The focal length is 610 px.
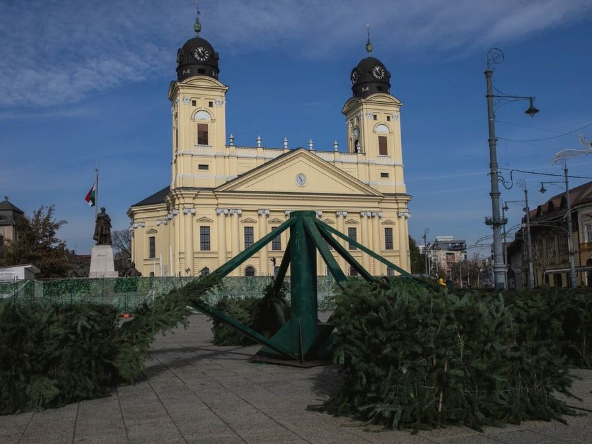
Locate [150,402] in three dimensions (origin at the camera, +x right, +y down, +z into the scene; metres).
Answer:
(-2.10, 2.60, 8.77)

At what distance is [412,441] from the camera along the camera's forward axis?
6.32 meters

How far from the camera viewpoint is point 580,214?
59480mm

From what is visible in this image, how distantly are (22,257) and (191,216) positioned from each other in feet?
62.8

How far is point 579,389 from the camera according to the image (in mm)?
8854

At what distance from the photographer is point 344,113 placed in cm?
7332

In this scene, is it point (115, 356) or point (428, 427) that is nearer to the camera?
point (428, 427)

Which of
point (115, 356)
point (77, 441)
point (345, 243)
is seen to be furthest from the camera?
point (345, 243)

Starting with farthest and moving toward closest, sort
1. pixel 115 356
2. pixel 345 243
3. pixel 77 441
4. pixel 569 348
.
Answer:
pixel 345 243 → pixel 569 348 → pixel 115 356 → pixel 77 441

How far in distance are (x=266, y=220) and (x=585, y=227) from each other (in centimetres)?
3192

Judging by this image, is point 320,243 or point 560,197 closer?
point 320,243

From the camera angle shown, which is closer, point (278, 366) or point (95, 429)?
point (95, 429)

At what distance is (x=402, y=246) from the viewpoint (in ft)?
228

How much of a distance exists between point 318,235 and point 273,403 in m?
4.01

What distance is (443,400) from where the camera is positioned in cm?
686

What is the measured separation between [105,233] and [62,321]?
80.7 feet

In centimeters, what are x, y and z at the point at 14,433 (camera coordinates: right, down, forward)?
(-326, 245, 708)

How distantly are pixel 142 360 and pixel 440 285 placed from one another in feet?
16.0

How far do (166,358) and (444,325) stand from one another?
8.85 m

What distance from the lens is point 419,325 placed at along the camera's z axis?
22.6ft

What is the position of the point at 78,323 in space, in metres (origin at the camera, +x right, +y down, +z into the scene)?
(-3.16, 1.48, 8.85)

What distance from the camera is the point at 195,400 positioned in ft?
28.9

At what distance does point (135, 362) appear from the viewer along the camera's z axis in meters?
9.58
